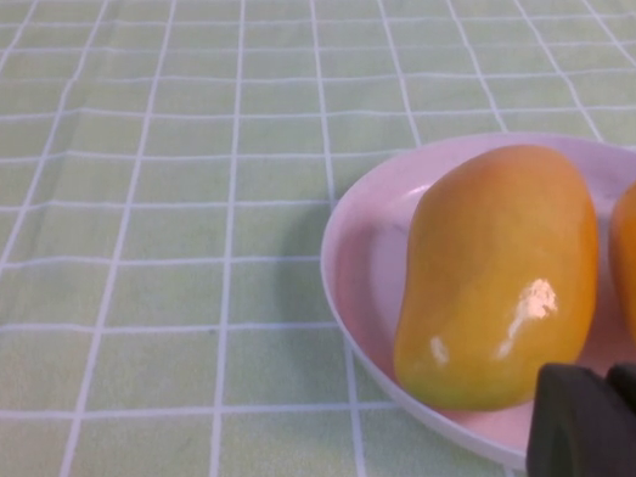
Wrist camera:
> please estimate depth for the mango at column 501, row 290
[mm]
230 mm.
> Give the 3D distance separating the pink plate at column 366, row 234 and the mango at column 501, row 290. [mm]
106 mm.
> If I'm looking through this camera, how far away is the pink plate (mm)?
328 mm.
